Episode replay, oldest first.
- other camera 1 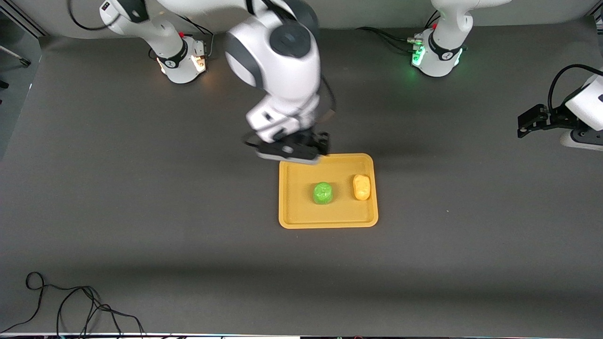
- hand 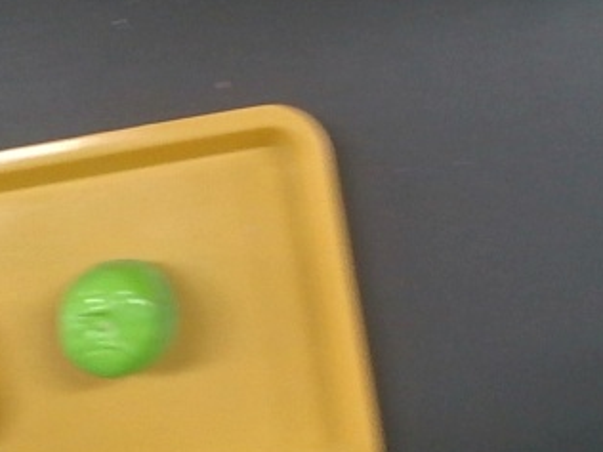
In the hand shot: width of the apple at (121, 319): 71 mm
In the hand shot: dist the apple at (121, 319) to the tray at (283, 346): 121 mm
